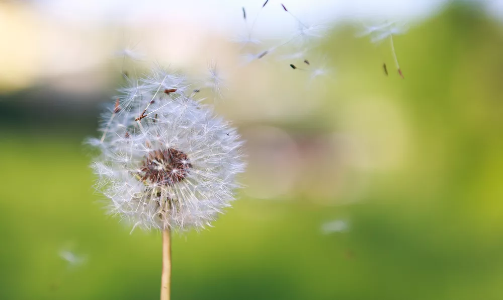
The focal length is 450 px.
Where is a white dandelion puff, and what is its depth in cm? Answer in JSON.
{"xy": [166, 156], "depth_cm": 12.0}
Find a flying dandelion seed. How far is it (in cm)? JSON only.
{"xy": [385, 34], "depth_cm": 14.1}
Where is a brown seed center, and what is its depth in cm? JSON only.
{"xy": [165, 167], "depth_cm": 11.9}
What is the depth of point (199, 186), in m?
0.128
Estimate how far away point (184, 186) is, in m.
0.123
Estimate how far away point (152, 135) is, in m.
0.122
